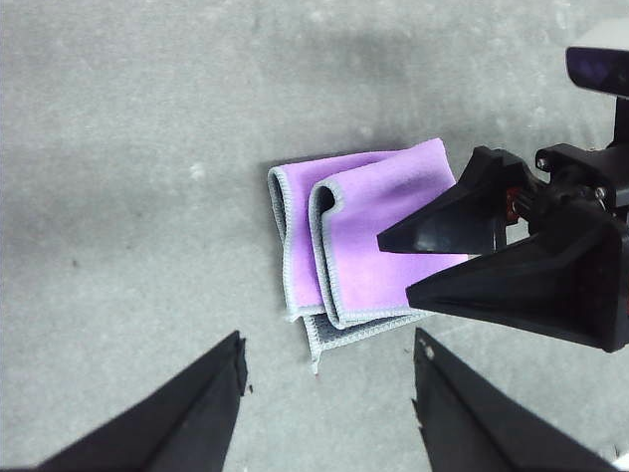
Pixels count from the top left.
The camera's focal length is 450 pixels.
What's the range from the camera to the spot at pixel column 465, row 233? Measure in cm.
Answer: 24.0cm.
distance from the spot at pixel column 515, row 175 to the spot at pixel column 606, row 380? Measure in cm.
Answer: 27.0cm.
How far is the spot at pixel column 422, row 221 from me, looking through this camera? Measure in cm.
Answer: 23.6cm.
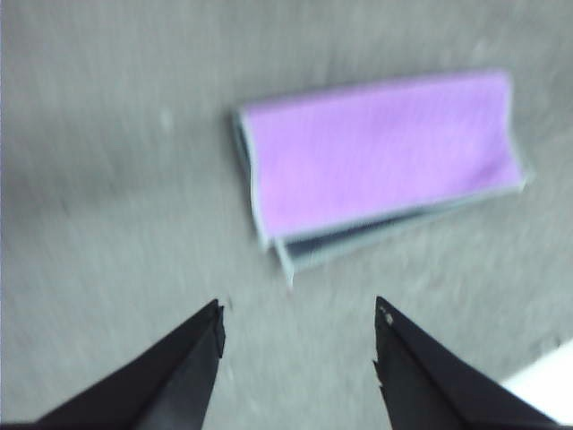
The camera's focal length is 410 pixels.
What's the range from the camera to the spot at pixel column 389, row 68? Measure in cm.
Answer: 35.0cm.
distance from the spot at pixel column 490, row 399 to the spot at pixel column 115, row 256? Measure in cm.
Answer: 24.5cm.
How far is the spot at pixel column 490, row 399 from me, looking through this camera? Measure in cm.
Answer: 7.6cm.
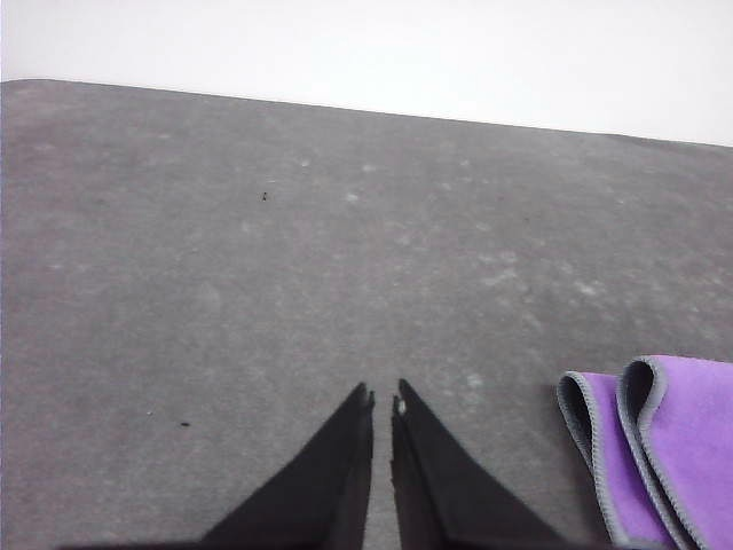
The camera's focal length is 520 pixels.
What's the range from the camera to the spot at pixel column 292, row 516? Measure in cm.
Answer: 7.3cm.
distance from the spot at pixel column 616, row 313 to the spot at pixel column 156, row 118? Measure in cm.
Answer: 52.5cm.
How far is the spot at pixel column 616, row 313 from me, looking through this camera? Measure in cm.
Answer: 37.5cm.
